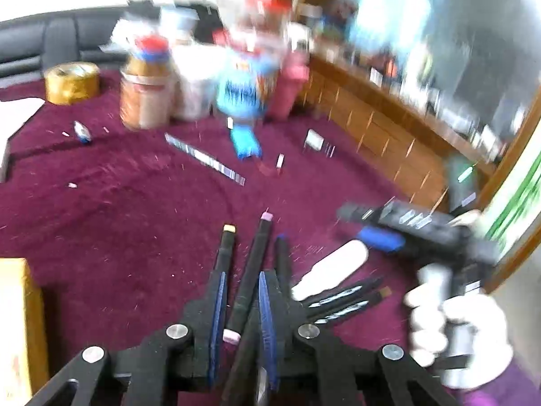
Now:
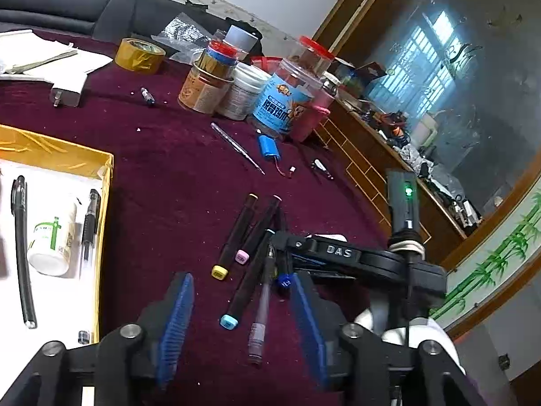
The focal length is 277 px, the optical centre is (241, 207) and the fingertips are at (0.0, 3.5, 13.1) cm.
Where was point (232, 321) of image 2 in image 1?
out of view
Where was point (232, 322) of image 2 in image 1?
out of view
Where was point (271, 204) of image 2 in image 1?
[259, 232]
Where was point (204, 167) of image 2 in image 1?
[162, 206]
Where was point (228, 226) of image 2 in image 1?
[203, 290]
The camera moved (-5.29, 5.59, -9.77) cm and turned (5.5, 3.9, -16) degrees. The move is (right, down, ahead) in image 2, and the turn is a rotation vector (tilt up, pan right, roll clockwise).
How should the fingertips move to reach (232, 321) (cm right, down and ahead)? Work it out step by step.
In image 1: out of view, so can't triangulate
Estimated depth ~ 22.0 cm
Right of the camera ~ -0.7 cm
Down from the camera ~ 9.6 cm
Offset = (right, down, depth) - fingertips = (-0.7, 9.6, 22.0) - (0.0, 3.5, 13.1) = (-0.7, 6.1, 8.9) cm
Between the fingers? no
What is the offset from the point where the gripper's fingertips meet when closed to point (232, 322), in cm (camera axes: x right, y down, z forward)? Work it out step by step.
In image 1: out of view, so can't triangulate
Estimated depth ~ 22.0 cm
Right of the camera ~ -0.7 cm
Down from the camera ~ 9.7 cm
Offset = (right, down, depth) - fingertips = (-0.7, 9.7, 22.0) - (0.0, 3.5, 13.1) = (-0.7, 6.2, 8.9) cm
Between the fingers? no
